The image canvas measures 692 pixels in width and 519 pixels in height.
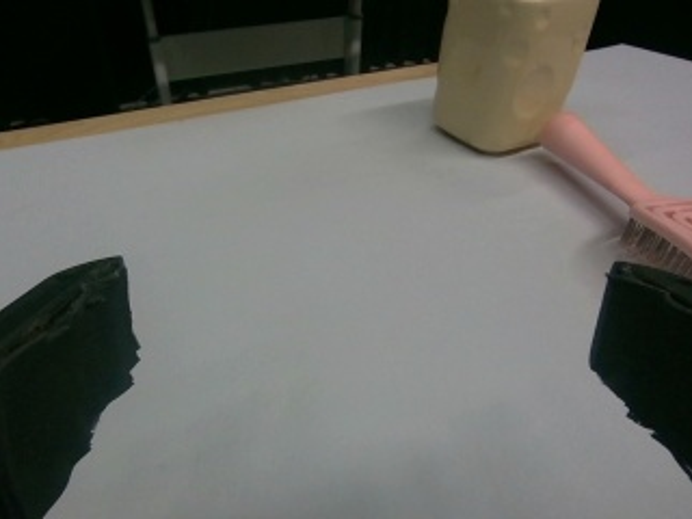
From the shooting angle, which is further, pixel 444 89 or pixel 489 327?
pixel 444 89

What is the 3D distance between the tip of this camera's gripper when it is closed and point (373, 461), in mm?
91

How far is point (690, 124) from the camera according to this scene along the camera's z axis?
439 mm

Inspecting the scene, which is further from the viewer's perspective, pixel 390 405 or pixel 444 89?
pixel 444 89

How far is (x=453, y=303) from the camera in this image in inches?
9.56

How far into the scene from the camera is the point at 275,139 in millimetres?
390

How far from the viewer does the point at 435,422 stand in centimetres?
18.9

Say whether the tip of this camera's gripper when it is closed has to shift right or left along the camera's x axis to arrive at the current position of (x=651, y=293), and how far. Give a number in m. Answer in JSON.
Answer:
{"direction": "right", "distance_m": 0.048}

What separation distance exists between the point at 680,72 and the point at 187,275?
0.604 metres

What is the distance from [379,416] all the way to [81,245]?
0.659 feet

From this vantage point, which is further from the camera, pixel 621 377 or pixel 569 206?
pixel 569 206

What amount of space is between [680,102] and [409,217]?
1.186 ft

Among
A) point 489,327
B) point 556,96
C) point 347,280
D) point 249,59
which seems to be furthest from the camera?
point 249,59

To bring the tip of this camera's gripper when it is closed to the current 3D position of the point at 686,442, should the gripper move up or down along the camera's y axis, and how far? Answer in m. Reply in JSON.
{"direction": "down", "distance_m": 0.021}

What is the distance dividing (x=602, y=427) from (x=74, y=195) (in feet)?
1.084

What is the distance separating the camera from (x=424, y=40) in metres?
2.230

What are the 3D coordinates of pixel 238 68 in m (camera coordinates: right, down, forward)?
(-0.397, -0.707, 1.710)

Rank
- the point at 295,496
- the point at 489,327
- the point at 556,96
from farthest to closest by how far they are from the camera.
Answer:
the point at 556,96, the point at 489,327, the point at 295,496

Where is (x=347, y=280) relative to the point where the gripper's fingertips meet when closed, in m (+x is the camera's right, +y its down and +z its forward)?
(-0.002, 0.003, 0.141)

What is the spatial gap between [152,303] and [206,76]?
1.650m

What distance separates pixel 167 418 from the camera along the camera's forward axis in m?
0.184

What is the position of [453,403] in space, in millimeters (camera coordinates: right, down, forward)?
(44, 59, 196)

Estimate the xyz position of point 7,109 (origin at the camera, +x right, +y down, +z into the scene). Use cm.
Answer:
(-108.8, -48.4, 143.6)

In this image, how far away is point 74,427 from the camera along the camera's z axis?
0.067m

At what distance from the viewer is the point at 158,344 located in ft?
0.698

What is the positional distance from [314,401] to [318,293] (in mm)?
66

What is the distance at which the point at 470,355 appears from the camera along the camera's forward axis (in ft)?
0.710
